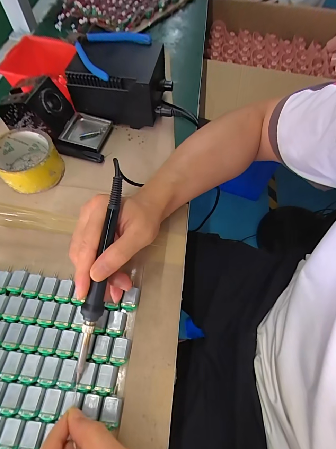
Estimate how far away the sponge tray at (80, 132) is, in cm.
40.3
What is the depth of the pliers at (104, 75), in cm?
38.8
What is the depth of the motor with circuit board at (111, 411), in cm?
24.2
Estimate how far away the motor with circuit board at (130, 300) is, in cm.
29.1
